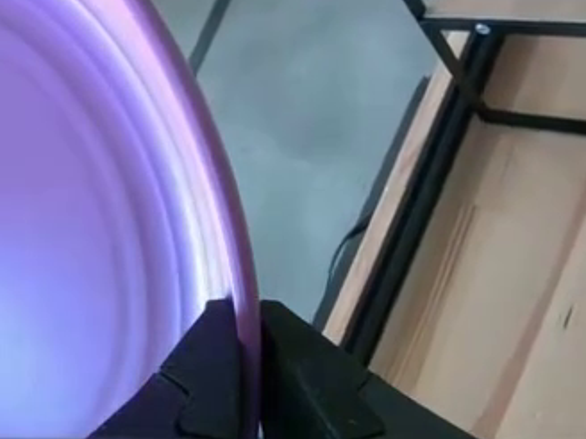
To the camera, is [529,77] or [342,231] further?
[342,231]

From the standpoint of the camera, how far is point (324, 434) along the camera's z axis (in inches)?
2.56

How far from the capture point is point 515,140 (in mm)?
458

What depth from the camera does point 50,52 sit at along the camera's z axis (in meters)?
0.12

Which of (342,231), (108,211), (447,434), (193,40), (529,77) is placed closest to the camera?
(447,434)

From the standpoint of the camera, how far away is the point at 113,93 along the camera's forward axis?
0.11 meters

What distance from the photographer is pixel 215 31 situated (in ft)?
6.59

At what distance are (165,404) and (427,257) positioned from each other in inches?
16.16

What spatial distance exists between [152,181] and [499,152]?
392 mm

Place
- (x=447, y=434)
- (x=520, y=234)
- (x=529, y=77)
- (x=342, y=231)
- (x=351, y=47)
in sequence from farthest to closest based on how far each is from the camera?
(x=351, y=47)
(x=342, y=231)
(x=529, y=77)
(x=520, y=234)
(x=447, y=434)

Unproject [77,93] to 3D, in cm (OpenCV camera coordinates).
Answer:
(-4.6, -2.7, 11.8)

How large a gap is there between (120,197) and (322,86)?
1614 millimetres

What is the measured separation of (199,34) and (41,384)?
205.8 cm

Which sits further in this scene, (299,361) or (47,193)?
(47,193)

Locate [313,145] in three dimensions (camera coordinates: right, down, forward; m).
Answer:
(0.049, -0.204, 1.629)

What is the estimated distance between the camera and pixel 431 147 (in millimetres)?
468

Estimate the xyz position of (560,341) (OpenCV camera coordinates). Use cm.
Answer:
(16.8, 7.9, 39.9)

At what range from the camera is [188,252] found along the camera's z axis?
113 mm

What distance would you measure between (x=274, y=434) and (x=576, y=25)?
11.57 inches

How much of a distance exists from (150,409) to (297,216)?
4.972 feet

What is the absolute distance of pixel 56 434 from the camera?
13.8 cm

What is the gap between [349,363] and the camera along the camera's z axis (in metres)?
0.08

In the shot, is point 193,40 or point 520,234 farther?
point 193,40
